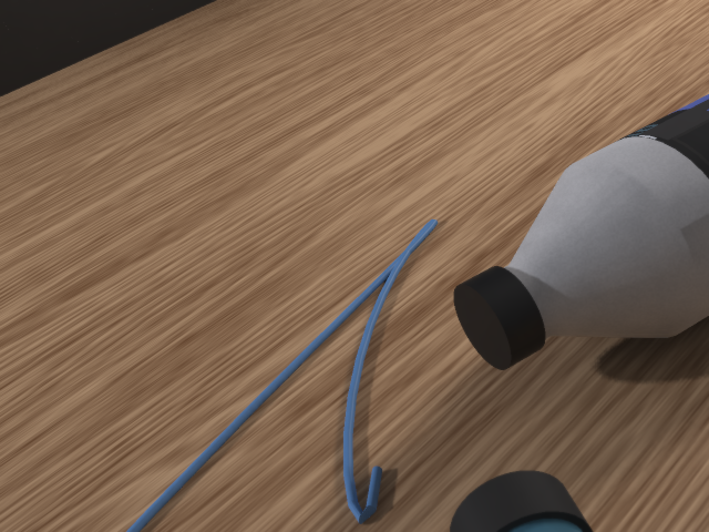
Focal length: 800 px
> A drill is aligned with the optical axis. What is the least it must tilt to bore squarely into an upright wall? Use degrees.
30
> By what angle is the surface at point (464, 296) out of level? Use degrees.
90
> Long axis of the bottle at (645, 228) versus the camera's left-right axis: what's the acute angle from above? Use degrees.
27
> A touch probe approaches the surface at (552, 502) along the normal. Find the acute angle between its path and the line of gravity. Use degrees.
32
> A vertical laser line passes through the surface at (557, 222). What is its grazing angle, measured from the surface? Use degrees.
62
